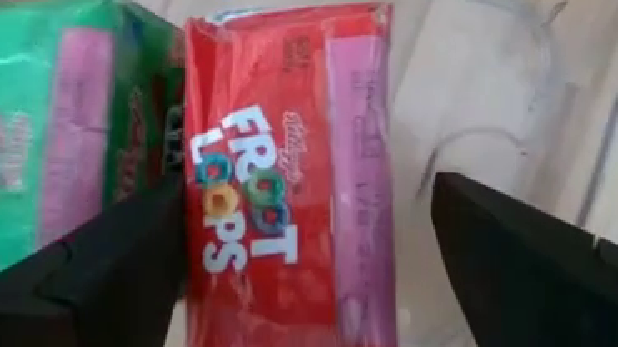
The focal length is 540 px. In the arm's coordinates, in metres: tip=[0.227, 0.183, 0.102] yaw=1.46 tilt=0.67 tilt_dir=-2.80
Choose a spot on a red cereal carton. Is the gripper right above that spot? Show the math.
Red cereal carton: pixel (285, 109)
Spot straight below the gripper: (315, 200)
Offset right in the image ≈ -0.001 m
Offset up in the image ≈ 0.015 m
Image right, in the arm's axes = (cos(yaw), sin(yaw)) = (cos(1.46), sin(1.46)) = (0.111, 0.994)
Image up, in the arm's axes = (-sin(yaw), cos(yaw)) = (-0.994, 0.111)
Move = offset right × image right + offset up × image up = -0.001 × (0.111, 0.994) + 0.015 × (-0.994, 0.111) = (-0.015, 0.001) m
Goal = tip + move = (0.227, 0.183) + (-0.015, 0.001) = (0.212, 0.184) m
Length of the move = √((-0.015)² + 0.001²) = 0.015 m
Lined up (within 0.02 m)? 0.015 < 0.02, so yes
